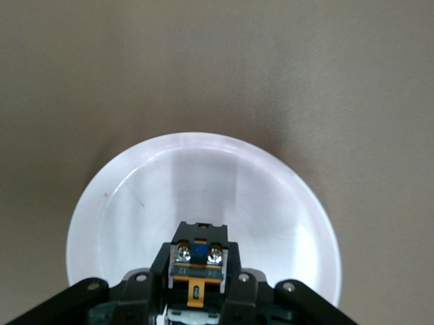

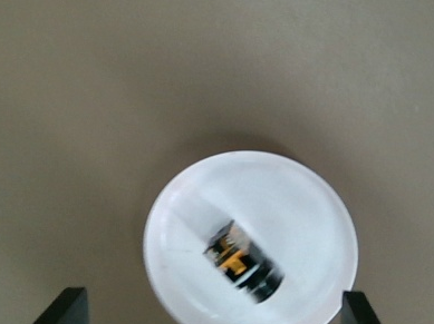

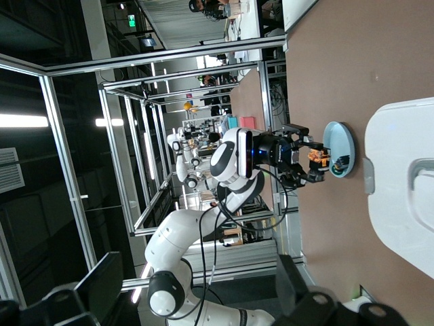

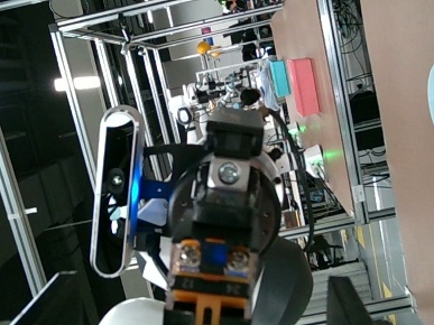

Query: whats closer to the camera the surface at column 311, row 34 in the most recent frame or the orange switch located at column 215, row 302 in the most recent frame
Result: the orange switch located at column 215, row 302 in the most recent frame
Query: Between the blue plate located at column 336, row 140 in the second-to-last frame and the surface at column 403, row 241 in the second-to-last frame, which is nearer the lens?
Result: the surface at column 403, row 241 in the second-to-last frame
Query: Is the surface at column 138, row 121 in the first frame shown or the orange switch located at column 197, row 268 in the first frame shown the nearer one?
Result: the orange switch located at column 197, row 268 in the first frame shown
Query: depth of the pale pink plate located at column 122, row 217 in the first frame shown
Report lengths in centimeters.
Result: 18.6 cm
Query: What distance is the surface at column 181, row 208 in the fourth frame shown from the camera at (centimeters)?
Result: 30.6 cm
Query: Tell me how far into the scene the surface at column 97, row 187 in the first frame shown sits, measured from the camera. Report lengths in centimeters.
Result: 18.0 cm
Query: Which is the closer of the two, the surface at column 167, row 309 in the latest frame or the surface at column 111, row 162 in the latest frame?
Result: the surface at column 167, row 309 in the latest frame
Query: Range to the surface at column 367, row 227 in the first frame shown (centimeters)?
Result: 17.4 cm
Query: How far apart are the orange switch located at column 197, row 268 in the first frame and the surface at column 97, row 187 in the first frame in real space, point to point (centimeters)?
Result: 9.9 cm
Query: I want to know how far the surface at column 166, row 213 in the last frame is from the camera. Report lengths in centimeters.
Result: 33.0 cm
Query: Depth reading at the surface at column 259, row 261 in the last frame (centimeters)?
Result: 31.6 cm
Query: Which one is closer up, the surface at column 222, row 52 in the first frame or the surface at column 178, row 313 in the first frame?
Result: the surface at column 178, row 313 in the first frame
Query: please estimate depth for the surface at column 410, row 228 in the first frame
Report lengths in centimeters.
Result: 17.2 cm
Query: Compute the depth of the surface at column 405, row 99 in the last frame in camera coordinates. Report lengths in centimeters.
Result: 103.3 cm
